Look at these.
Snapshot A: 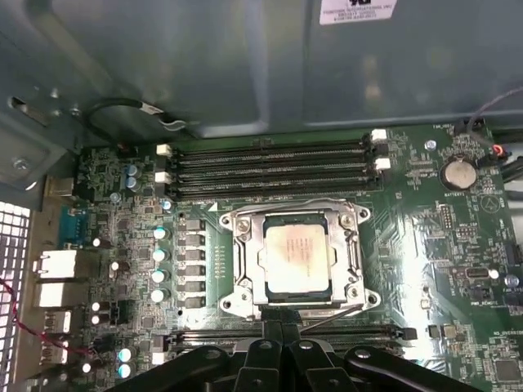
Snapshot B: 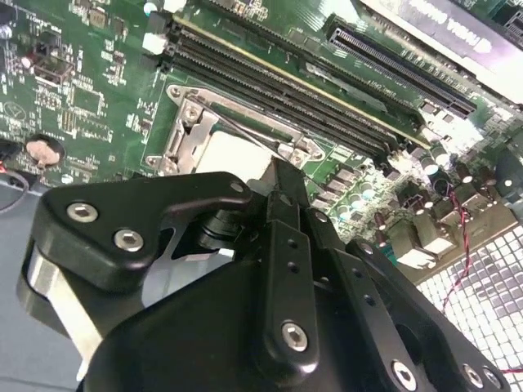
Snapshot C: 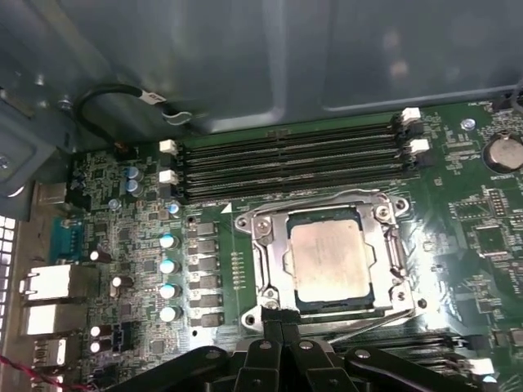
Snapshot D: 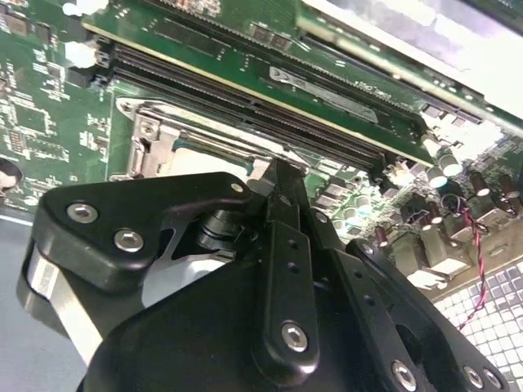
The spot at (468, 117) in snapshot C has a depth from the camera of 0.205 m.
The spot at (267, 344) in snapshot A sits 0.115 m from the camera.
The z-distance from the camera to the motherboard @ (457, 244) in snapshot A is 0.213 m.
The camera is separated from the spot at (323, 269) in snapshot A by 0.209 m.
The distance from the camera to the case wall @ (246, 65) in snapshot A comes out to 0.171 m.
